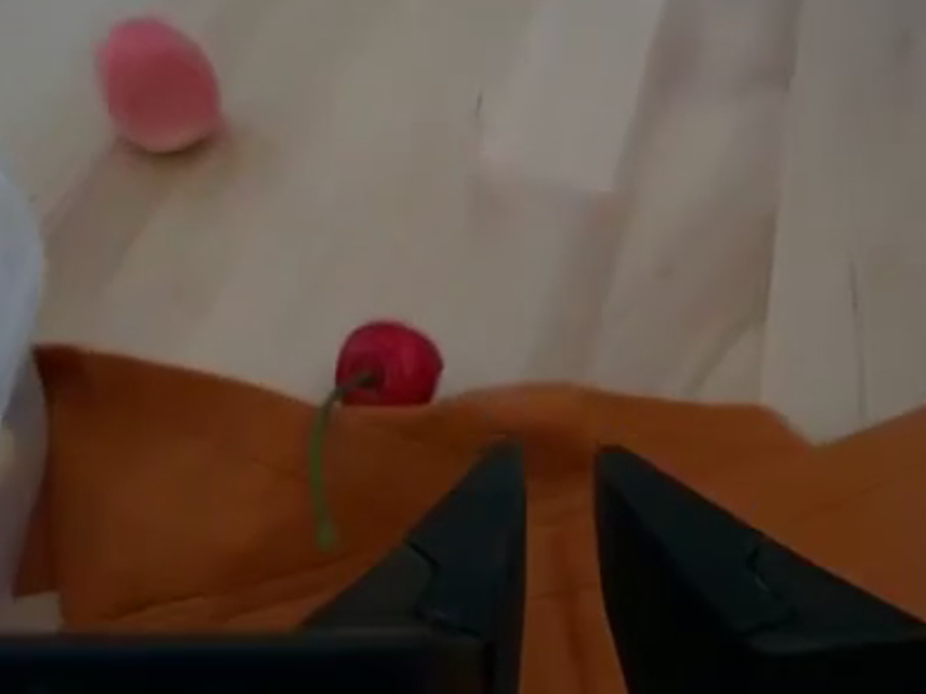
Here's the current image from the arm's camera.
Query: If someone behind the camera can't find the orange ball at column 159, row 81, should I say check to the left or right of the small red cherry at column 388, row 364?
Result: Left
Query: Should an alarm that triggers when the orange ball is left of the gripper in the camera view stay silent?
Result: No
